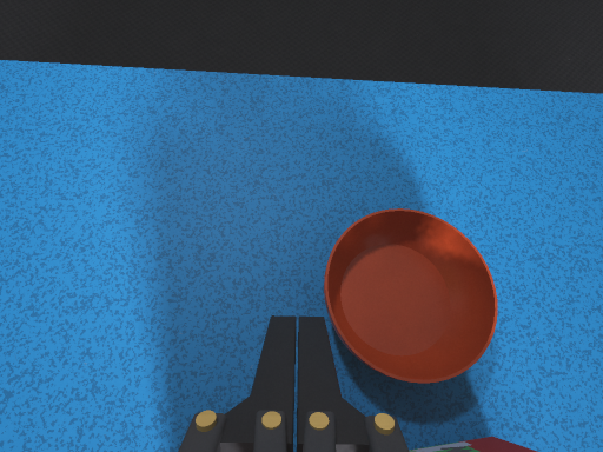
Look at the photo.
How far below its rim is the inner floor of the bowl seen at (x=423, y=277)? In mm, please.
24

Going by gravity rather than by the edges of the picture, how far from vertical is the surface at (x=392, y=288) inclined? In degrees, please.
90

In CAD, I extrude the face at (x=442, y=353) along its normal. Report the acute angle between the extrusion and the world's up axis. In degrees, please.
51

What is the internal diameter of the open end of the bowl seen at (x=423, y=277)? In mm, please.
81

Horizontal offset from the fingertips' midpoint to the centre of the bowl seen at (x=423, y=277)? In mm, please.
60

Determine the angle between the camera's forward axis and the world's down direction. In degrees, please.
23

